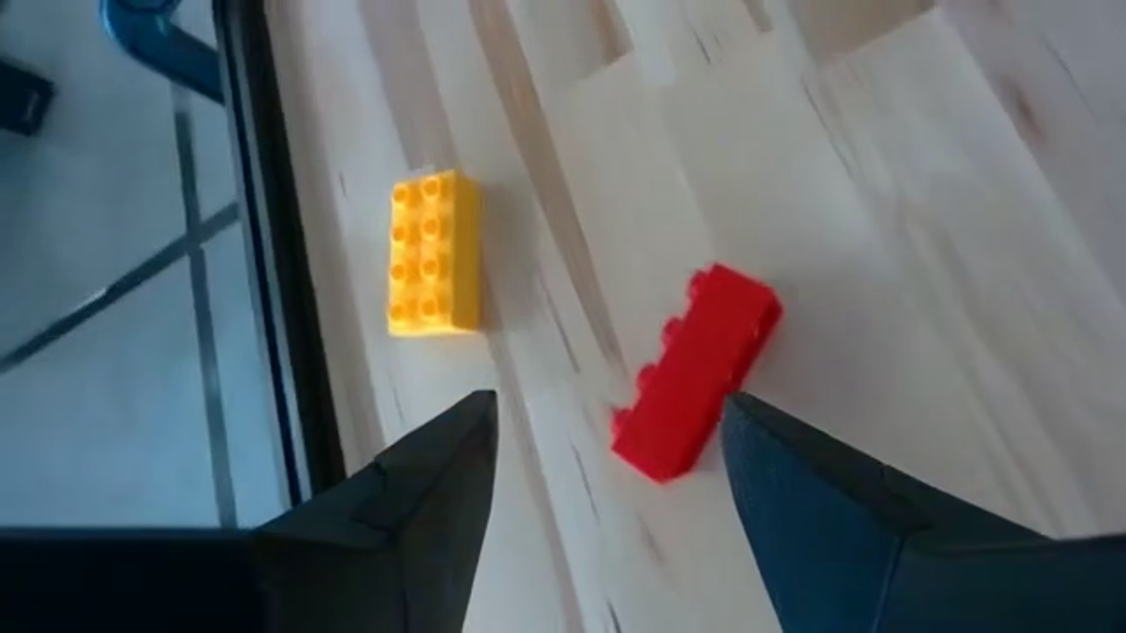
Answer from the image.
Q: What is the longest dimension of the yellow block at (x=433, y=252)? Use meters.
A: 0.064 m.
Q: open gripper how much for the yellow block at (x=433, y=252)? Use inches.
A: 1.4 in.
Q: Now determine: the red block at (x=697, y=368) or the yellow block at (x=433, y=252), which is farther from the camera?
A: The yellow block.
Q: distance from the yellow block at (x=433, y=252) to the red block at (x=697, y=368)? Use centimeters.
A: 11.6 cm.
